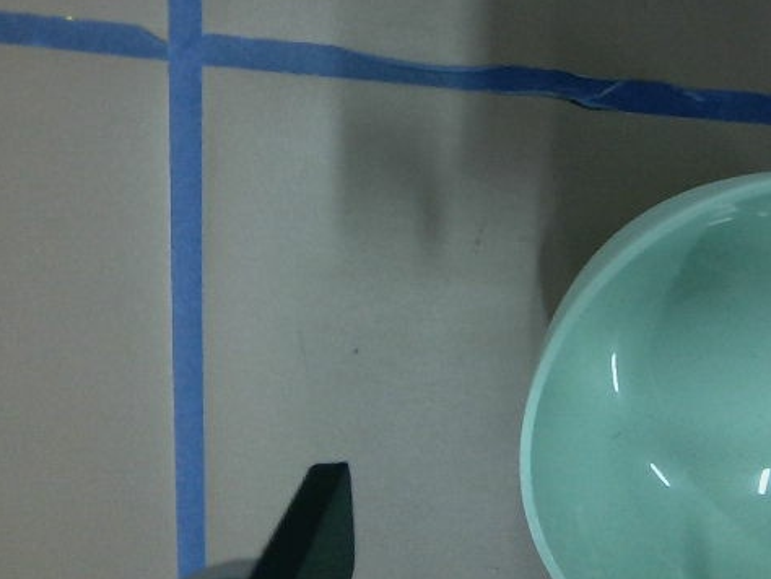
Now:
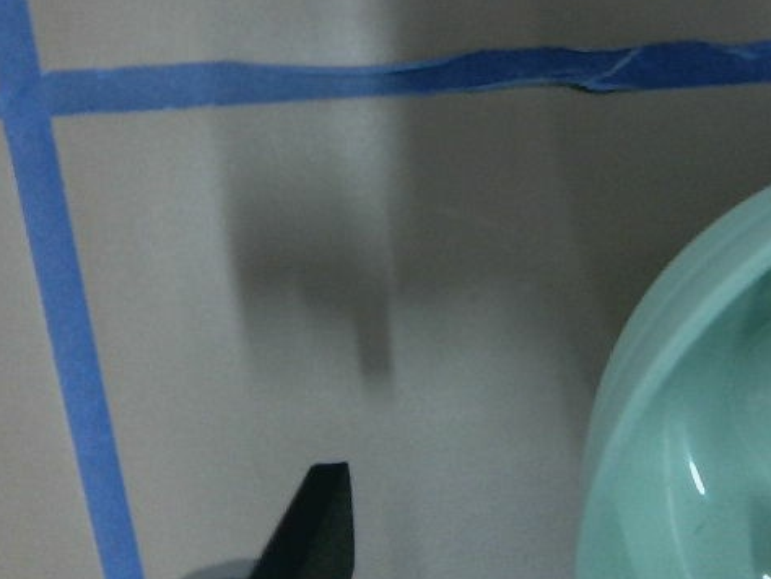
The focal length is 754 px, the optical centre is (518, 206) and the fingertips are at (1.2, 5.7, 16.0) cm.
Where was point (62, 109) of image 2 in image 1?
[211, 62]
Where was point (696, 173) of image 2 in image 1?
[649, 175]
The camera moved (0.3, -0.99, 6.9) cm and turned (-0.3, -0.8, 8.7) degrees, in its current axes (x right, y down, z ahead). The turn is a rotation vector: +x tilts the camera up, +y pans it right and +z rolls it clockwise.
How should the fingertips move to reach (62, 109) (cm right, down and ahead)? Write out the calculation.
Match in image 1: (211, 62)
Lens distortion: small
Without the rotation = (211, 62) rotated by (0.3, 0.8, -8.7) degrees = (205, 106)
Parallax in x = 205 - 62 = 143 px
Pixels from centre = 205 - 518 = -313 px
Depth = (focal length · move right - pixels from centre · move ahead) / parallax = (754 · 0.3 - (-313) · 6.9) / 143 = (226.2 - (-2159.7)) / 143 = 2385.9 / 143 = 16.7 cm
Right of the camera = (x - centre x) · depth / focal length = (62 - 518) · 16.7 / 754 = -10.1 cm
Down from the camera = (y - centre y) · depth / focal length = (109 - 206) · 16.7 / 754 = -2.1 cm
Offset = (right, down, depth) - fingertips = (-10.1, -2.1, 16.7) - (1.2, 5.7, 16.0) = (-11.3, -7.8, 0.7) cm
If I closed now, would that point be between the fingertips? no
